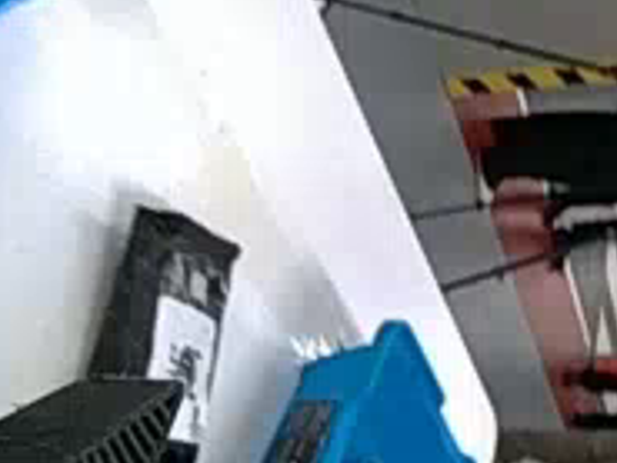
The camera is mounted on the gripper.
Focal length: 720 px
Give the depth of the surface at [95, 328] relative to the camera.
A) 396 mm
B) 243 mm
A)
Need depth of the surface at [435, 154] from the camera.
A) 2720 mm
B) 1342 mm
A)
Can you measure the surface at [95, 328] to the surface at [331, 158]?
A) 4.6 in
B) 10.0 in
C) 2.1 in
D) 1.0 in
B)
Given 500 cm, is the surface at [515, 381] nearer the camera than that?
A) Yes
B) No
A)
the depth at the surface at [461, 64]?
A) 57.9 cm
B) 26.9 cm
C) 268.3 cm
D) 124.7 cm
C)
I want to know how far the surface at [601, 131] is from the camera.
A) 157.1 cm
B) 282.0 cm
B)
